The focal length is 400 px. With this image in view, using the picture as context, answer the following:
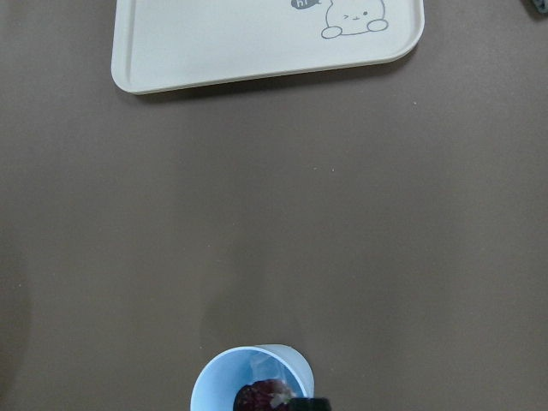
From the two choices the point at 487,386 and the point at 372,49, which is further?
the point at 372,49

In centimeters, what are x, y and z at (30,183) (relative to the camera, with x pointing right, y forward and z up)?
(-26.4, 42.6, 2.2)

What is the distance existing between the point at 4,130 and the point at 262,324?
36.9 centimetres

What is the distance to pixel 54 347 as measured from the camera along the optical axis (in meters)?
0.381

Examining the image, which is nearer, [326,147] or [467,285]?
[467,285]

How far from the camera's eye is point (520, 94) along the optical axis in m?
0.316

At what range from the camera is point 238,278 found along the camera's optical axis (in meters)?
0.347

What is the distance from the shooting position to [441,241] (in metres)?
0.311

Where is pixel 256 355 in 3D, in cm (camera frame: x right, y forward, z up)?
(-1.4, 30.7, -11.8)

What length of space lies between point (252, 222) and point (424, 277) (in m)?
0.150

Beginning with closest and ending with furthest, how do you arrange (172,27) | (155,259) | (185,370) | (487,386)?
1. (487,386)
2. (185,370)
3. (155,259)
4. (172,27)

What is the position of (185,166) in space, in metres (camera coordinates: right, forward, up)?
(-0.086, 0.381, 0.036)

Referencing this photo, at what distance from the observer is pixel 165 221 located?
1.232 ft

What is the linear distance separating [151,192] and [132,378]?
171mm

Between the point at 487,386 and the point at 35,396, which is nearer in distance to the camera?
the point at 487,386

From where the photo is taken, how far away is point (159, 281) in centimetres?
36.6

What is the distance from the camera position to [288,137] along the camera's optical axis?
35.9cm

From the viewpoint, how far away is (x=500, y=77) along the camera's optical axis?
0.322 meters

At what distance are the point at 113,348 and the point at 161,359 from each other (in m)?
0.050

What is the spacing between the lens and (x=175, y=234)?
370 mm

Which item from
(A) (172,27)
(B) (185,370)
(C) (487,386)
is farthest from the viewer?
(A) (172,27)

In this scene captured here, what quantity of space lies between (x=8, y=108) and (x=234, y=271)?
33.8 centimetres

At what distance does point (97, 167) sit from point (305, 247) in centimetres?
23.2
